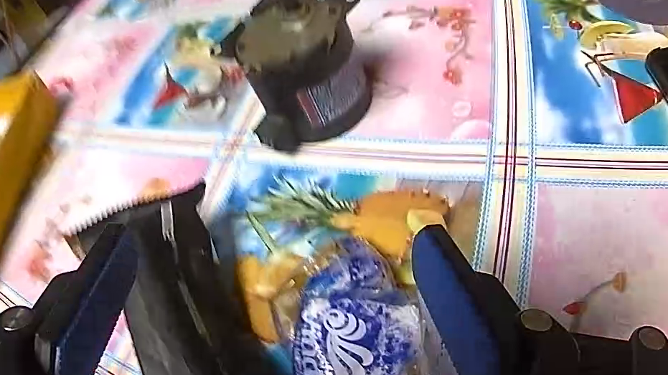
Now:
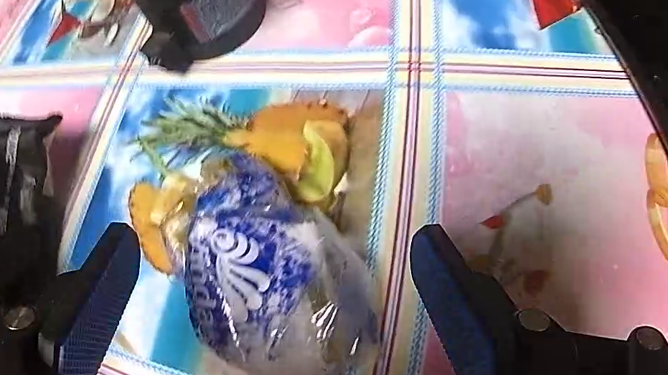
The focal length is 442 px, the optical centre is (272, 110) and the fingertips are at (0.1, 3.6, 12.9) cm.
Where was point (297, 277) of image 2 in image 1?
[398, 354]
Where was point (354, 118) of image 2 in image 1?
[454, 208]
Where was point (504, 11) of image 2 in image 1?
[592, 104]
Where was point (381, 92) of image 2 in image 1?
[479, 184]
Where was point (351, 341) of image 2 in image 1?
out of view
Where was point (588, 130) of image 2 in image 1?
[662, 221]
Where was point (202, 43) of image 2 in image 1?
[314, 128]
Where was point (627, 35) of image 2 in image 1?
out of view
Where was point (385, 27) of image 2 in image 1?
[484, 120]
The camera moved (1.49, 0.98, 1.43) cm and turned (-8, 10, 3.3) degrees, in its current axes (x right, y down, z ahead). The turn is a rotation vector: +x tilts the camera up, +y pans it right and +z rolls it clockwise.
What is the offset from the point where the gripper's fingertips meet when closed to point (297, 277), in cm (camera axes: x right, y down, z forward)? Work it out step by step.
Match in image 1: (398, 354)
Lens distortion: too large to triangulate
Depth by eye ~ 11.0 cm
Right of the camera ~ 0.6 cm
Down from the camera ~ 4.4 cm
From the fingertips = (right, down, depth) - fingertips = (0.6, 4.4, 11.0) - (0.1, 3.6, 12.9) = (0.5, 0.8, -1.9) cm
Between the fingers? yes
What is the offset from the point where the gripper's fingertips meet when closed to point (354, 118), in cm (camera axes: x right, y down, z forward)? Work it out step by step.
Match in image 1: (454, 208)
Lens distortion: too large to triangulate
Depth by eye ~ 17.5 cm
Right of the camera = (x - centre x) * depth / focal length = (354 - 272) * 17.5 / 442 = 3.2 cm
Down from the camera = (y - centre y) * depth / focal length = (118 - 110) * 17.5 / 442 = 0.3 cm
From the fingertips = (right, down, depth) - fingertips = (3.2, 0.3, 17.5) - (0.1, 3.6, 12.9) = (3.1, -3.3, 4.6) cm
Between the fingers? no
